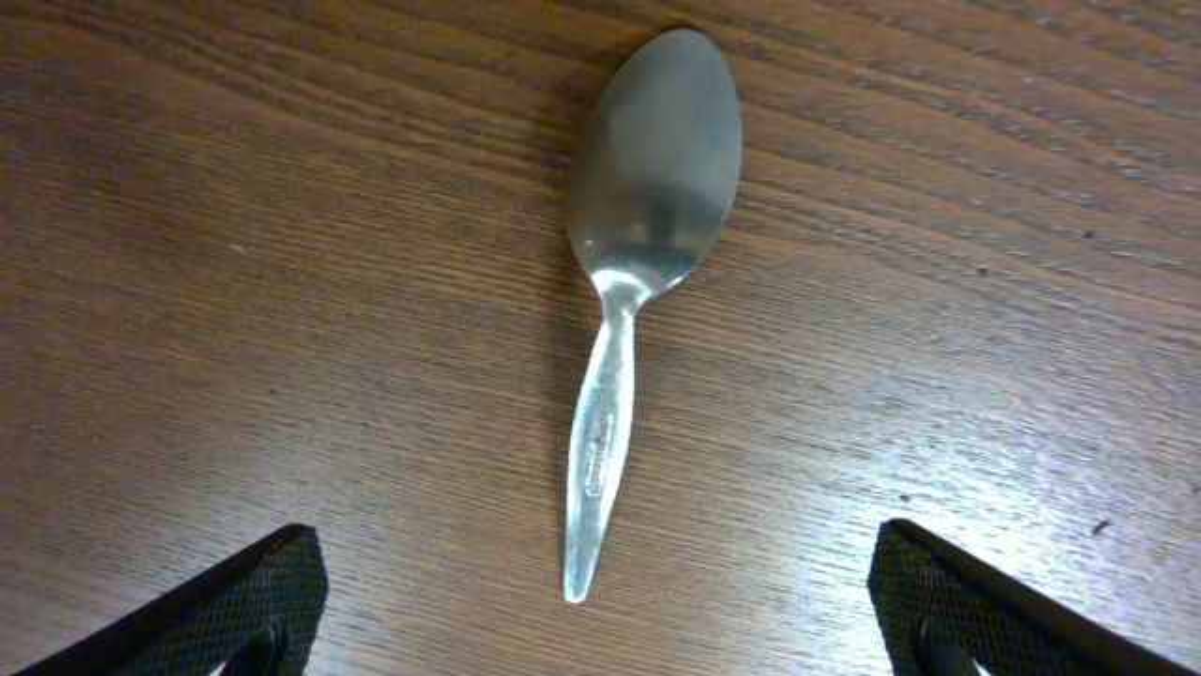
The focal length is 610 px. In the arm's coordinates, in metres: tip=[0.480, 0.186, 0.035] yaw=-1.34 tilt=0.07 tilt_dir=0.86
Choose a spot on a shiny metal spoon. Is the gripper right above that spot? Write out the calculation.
Shiny metal spoon: pixel (661, 151)
Where the gripper would land: (605, 438)
Gap right in the image ~ 0.008 m
Gap up in the image ~ 0.058 m
Image right, in the arm's axes = (cos(yaw), sin(yaw)) = (cos(-1.34), sin(-1.34)) = (0.229, -0.973)
Image up, in the arm's axes = (-sin(yaw), cos(yaw)) = (0.973, 0.229)
Move = gap right * image right + gap up * image up = 0.008 * (0.229, -0.973) + 0.058 * (0.973, 0.229) = (0.058, 0.005) m
Target = tip + move = (0.480, 0.186) + (0.058, 0.005) = (0.538, 0.191) m
Distance to move = sqrt(0.058**2 + 0.005**2) = 0.058 m
Lined up (within 0.02 m)? 0.058 >= 0.02, so no
